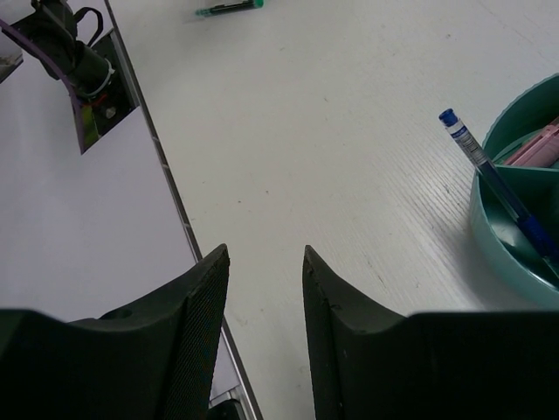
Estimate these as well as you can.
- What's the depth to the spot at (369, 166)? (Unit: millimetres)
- Approximately 336 millimetres.
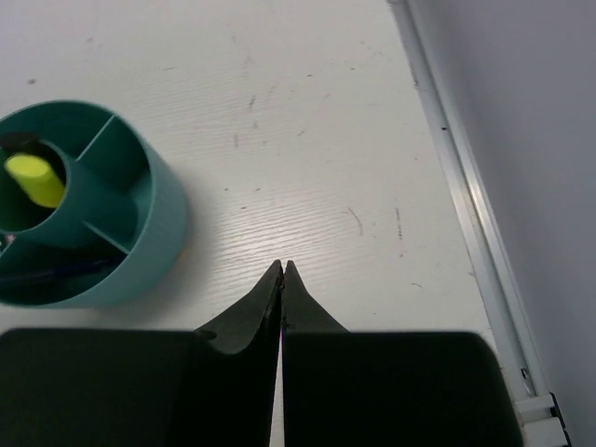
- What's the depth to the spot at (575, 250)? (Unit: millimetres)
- Approximately 277 millimetres.
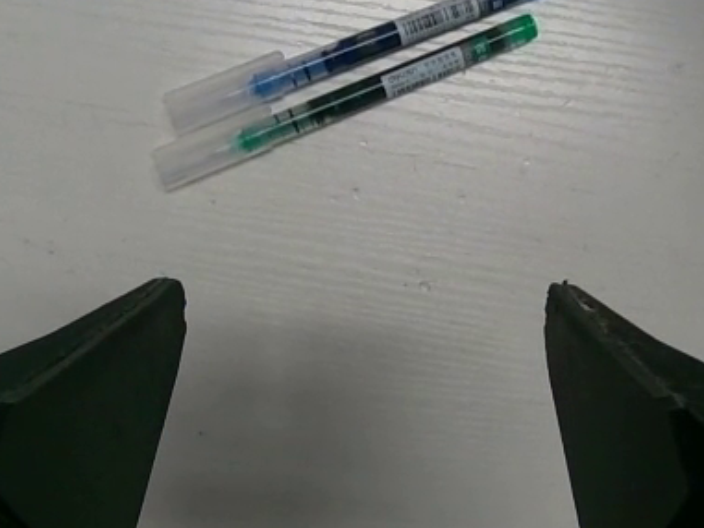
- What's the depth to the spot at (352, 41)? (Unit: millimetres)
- Approximately 246 millimetres.
